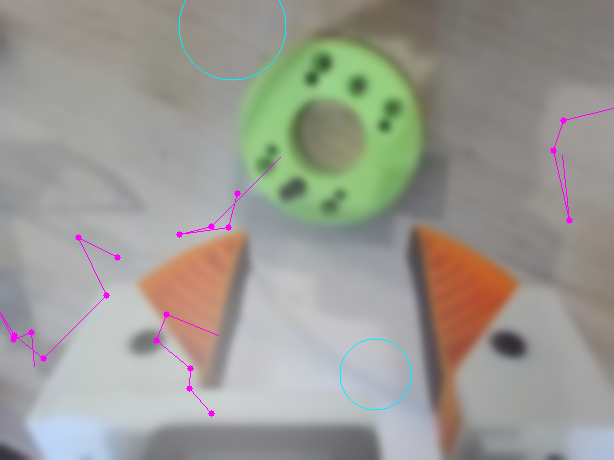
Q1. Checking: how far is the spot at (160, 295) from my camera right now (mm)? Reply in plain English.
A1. That's 169 mm.

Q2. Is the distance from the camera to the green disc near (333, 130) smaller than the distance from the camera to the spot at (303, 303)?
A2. yes

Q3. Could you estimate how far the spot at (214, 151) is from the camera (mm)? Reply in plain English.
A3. Approximately 257 mm.

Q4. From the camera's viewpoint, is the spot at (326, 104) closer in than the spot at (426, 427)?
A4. yes

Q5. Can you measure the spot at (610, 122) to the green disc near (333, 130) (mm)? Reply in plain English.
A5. The distance is about 130 mm.

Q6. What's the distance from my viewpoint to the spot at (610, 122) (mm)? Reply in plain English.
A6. That's 215 mm.

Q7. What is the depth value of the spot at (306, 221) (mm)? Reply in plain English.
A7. Roughly 260 mm.

